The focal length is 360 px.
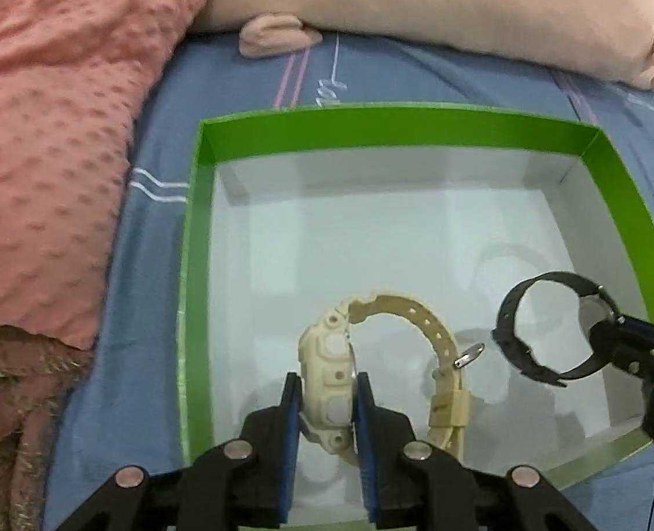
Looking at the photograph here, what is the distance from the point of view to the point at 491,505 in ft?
0.190

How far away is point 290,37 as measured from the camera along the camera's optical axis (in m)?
0.312

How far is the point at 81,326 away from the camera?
0.587 ft

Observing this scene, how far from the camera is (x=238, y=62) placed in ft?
1.050

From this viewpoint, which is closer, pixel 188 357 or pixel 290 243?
pixel 188 357

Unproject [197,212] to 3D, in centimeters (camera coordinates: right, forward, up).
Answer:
(-6.1, 16.1, 2.6)

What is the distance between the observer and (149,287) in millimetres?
212

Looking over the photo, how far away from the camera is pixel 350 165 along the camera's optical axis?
222 millimetres

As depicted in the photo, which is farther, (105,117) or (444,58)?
(444,58)

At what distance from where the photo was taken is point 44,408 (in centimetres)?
15.6

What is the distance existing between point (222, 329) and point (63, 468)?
0.150 m

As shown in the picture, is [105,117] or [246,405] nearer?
[246,405]

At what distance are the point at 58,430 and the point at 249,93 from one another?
311mm

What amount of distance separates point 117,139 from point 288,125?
0.466 ft

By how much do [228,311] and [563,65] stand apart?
46.4 centimetres

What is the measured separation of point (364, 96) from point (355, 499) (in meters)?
0.307

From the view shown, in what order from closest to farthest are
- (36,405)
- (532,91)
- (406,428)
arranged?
1. (406,428)
2. (36,405)
3. (532,91)

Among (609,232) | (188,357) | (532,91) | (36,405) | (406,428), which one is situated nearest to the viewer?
(406,428)

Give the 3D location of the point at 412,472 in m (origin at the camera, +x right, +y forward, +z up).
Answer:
(0.019, 0.068, -0.046)

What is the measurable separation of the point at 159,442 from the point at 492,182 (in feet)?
0.941

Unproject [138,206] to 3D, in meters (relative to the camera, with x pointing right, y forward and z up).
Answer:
(-0.136, 0.232, 0.045)

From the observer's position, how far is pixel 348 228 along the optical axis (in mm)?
230

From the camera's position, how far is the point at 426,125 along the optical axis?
0.643 feet
